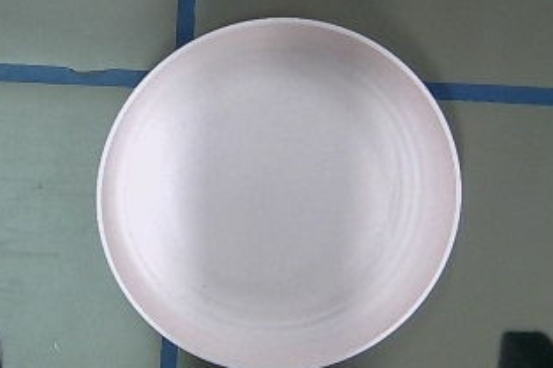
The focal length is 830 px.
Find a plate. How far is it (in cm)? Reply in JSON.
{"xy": [277, 185], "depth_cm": 46.6}
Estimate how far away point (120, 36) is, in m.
0.450
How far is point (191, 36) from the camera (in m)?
0.450
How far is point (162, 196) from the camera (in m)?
0.462
